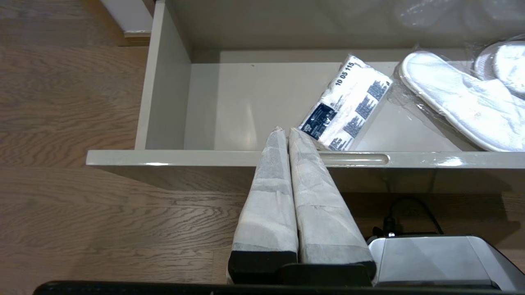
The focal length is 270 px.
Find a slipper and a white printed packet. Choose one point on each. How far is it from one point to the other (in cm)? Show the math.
Slipper: pixel (482, 110), depth ~ 46.1 cm
White printed packet: pixel (334, 122), depth ~ 47.6 cm
Difference in the image plane ~ 25.6 cm
Depth difference = 47.6 - 46.1 = 1.5 cm
Straight-line distance = sqrt(difference in the image plane**2 + depth difference**2) = sqrt(25.6**2 + 1.5**2) = 25.6 cm
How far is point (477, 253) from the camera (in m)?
0.56
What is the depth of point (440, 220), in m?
0.81
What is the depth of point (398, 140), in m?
0.50
